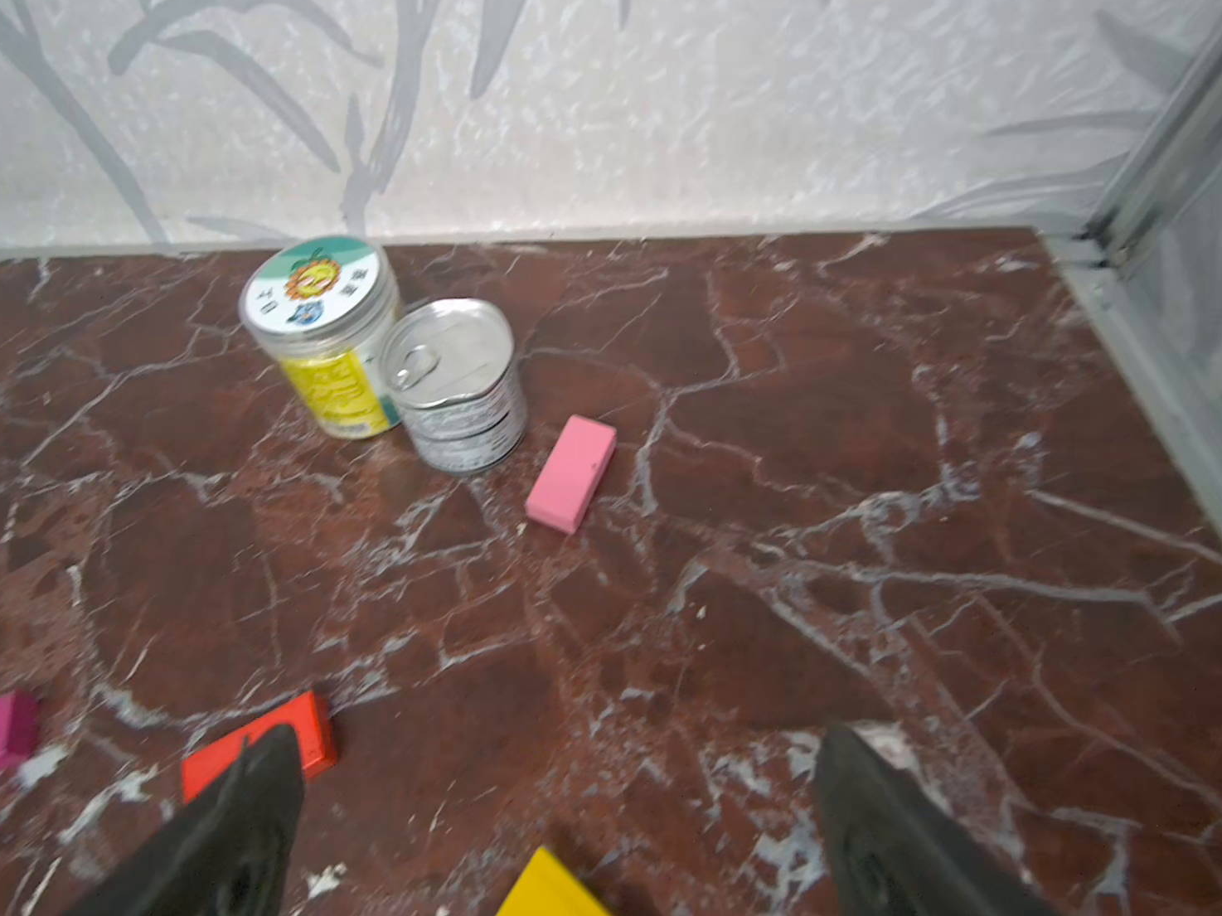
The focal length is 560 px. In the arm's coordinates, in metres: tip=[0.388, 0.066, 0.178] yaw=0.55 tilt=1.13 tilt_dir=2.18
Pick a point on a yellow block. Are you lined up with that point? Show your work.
Yellow block: at (559, 894)
Where the gripper would land, going straight down: (611, 837)
Error right in the image ≈ -0.020 m
Error up in the image ≈ -0.017 m
Image right, in the arm's axes = (cos(yaw), sin(yaw)) = (cos(0.55), sin(0.55)) = (0.853, 0.523)
Image up, in the arm's axes = (-sin(yaw), cos(yaw)) = (-0.523, 0.853)
Move = error right × image right + error up × image up = -0.020 × (0.853, 0.523) + (-0.017) × (-0.523, 0.853) = (-0.008, -0.025) m
Goal = tip + move = (0.388, 0.066) + (-0.008, -0.025) = (0.380, 0.041) m
Distance to move = √((-0.008)² + (-0.025)²) = 0.026 m
Lined up (within 0.02 m)? 0.026 ≥ 0.02, so no
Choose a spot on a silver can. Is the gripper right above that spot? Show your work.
Silver can: at (448, 351)
Where the gripper would land, going straight down: (611, 837)
Error right in the image ≈ -0.073 m
Error up in the image ≈ 0.201 m
Image right, in the arm's axes = (cos(yaw), sin(yaw)) = (cos(0.55), sin(0.55)) = (0.853, 0.523)
Image up, in the arm's axes = (-sin(yaw), cos(yaw)) = (-0.523, 0.853)
Move = error right × image right + error up × image up = -0.073 × (0.853, 0.523) + 0.201 × (-0.523, 0.853) = (-0.167, 0.133) m
Goal = tip + move = (0.388, 0.066) + (-0.167, 0.133) = (0.221, 0.199) m
Distance to move = √((-0.167)² + 0.133²) = 0.213 m
Lined up (within 0.02 m)? 0.213 ≥ 0.02, so no
